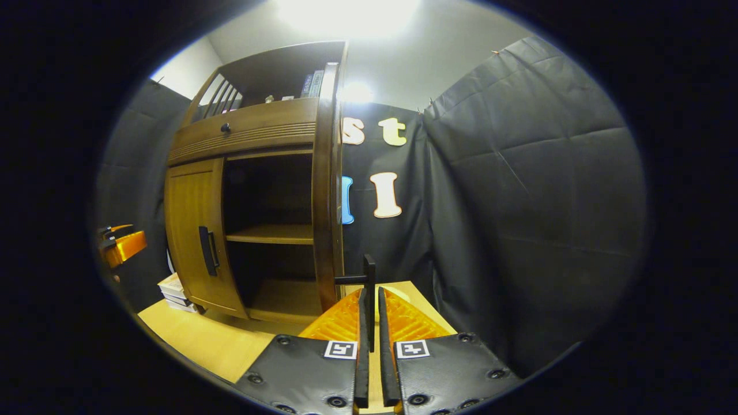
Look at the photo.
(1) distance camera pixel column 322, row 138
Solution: 12.5 centimetres
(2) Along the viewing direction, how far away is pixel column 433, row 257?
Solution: 94.2 centimetres
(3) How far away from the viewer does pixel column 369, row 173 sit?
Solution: 109.9 centimetres
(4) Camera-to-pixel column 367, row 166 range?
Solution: 110.5 centimetres
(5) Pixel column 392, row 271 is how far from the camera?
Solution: 104.4 centimetres
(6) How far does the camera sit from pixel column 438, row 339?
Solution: 6.1 centimetres
